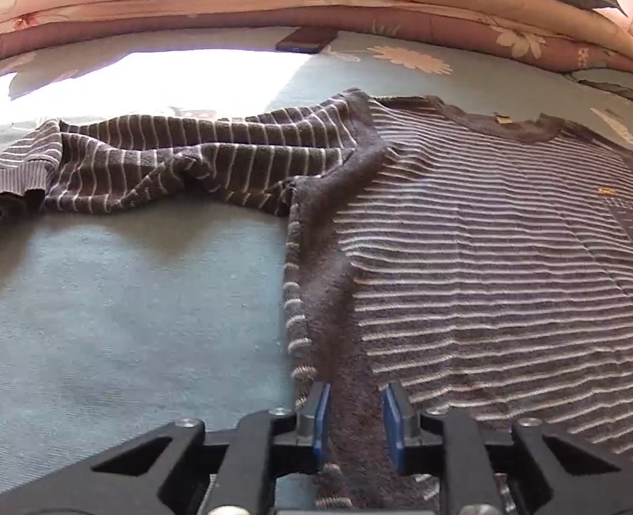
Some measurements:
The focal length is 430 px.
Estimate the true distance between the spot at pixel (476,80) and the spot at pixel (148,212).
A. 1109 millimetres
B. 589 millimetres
B.
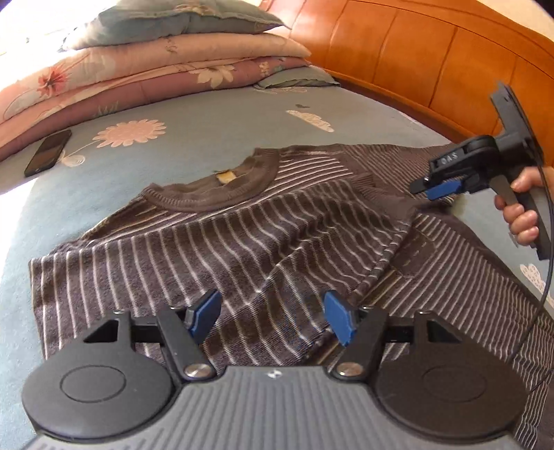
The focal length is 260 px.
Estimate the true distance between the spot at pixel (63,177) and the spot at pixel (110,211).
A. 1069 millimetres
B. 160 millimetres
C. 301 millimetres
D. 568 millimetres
B.
